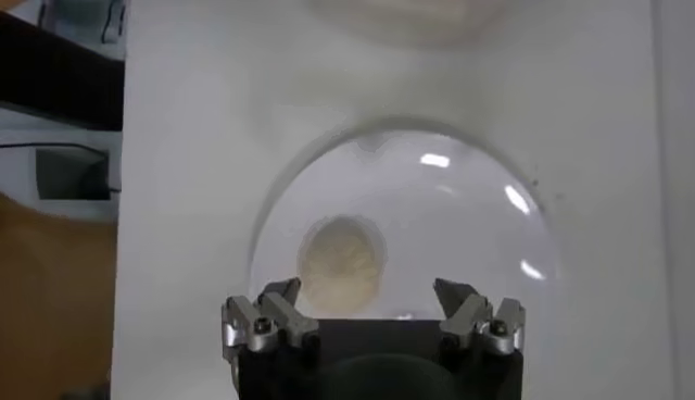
Input: Compare the point at <34, 108> with the plate near <456, 235>: which one is closer to the camera? Tell me briefly.
Output: the plate near <456, 235>
Input: Could you tell me how far apart the plate near <456, 235> and the point at <255, 109> really are? Measure in inches. Tell me briefly.
Output: It's about 9.6 in.
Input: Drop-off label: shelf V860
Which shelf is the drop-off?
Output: V860
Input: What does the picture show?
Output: A robot gripper is above a shiny white plate holding a round, pale bun-like item, on a white table.
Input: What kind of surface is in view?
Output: A white tabletop
Input: The point at <129, 313> — depth? Measure in inches. Tell me briefly.
Output: It's roughly 13.7 in from the lens.
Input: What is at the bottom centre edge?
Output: A black and silver gripper
